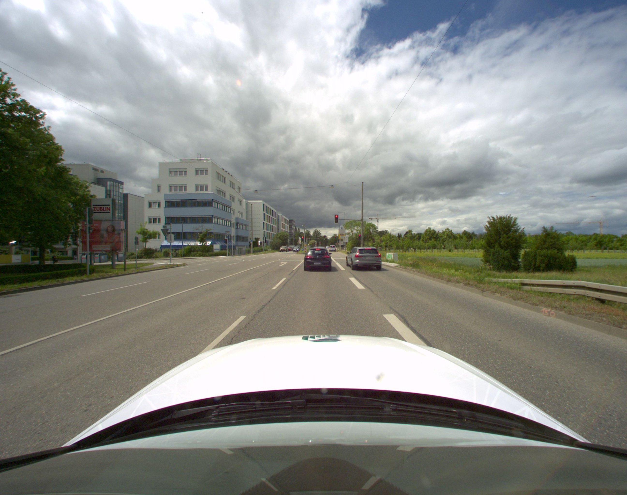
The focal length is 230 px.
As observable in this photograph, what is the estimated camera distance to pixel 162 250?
43120 mm

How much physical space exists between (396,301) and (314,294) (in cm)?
250

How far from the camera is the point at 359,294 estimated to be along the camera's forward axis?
7.31m

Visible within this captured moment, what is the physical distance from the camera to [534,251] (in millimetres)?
19548

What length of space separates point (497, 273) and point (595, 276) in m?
5.21

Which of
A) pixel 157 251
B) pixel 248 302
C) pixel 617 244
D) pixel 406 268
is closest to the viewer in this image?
pixel 248 302

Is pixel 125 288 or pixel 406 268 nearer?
pixel 125 288

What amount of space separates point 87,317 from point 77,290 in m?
5.78

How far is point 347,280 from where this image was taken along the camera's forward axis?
10495mm

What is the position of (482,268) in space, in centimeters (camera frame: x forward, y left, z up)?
(1955, -1372, -182)

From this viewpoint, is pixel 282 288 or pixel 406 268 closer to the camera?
pixel 282 288

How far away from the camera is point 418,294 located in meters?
7.23

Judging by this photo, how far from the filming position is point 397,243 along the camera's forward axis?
70.1 meters

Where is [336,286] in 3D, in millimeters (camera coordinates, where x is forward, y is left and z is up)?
(9047, -702, -1529)

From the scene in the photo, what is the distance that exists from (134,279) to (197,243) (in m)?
43.7

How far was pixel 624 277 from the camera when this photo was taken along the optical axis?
49.3 ft

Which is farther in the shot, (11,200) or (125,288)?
(11,200)

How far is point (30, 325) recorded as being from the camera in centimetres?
487

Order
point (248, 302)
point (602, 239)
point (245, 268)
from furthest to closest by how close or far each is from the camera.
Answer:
point (602, 239)
point (245, 268)
point (248, 302)

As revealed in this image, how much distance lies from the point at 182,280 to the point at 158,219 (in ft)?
191

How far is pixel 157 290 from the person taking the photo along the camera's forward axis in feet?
28.0

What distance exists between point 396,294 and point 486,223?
793 inches

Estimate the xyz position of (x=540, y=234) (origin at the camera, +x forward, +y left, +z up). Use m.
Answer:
(21.88, -20.71, 1.04)
